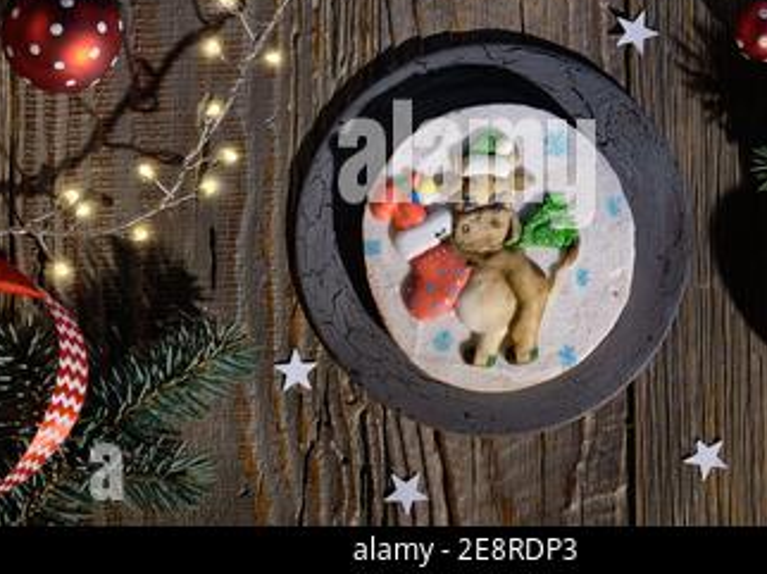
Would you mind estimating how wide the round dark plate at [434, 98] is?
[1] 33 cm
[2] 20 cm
2
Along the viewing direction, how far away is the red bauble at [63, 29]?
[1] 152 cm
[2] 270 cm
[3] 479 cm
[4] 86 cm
4
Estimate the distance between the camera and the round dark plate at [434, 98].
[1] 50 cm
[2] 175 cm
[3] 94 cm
3
